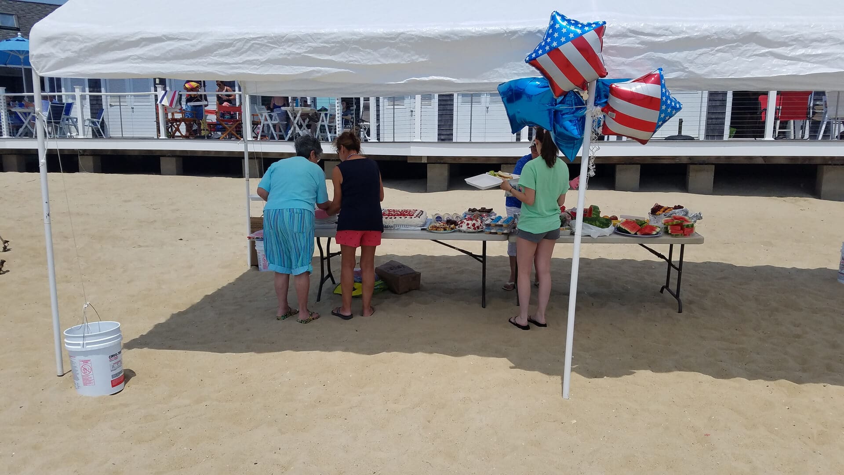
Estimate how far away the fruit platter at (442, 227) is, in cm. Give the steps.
Endpoints: (427, 228), (457, 225)
Actual size ≈ 26.5 cm
Size in the image = √((457 - 427)² + (228 - 225)²) = 30 px
Focal length ≈ 580 px
Depth = focal length × actual size / size in the image = 580 × 26.5 / 30 = 512.3 cm
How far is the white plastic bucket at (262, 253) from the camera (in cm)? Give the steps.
Endpoints: (259, 239), (264, 271)
Actual size ≈ 37.3 cm
Size in the image = √((264 - 259)² + (271 - 239)²) = 32 px
Depth = focal length × actual size / size in the image = 580 × 37.3 / 32 = 676.1 cm
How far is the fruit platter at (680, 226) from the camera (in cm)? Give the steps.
Endpoints: (663, 225), (694, 226)
Actual size ≈ 27.2 cm
Size in the image = √((694 - 663)² + (226 - 225)²) = 31 px
Depth = focal length × actual size / size in the image = 580 × 27.2 / 31 = 508.9 cm
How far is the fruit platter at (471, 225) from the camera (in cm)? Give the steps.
Endpoints: (457, 227), (485, 227)
Actual size ≈ 24.4 cm
Size in the image = 485 - 457 = 28 px
Depth = focal length × actual size / size in the image = 580 × 24.4 / 28 = 505.4 cm
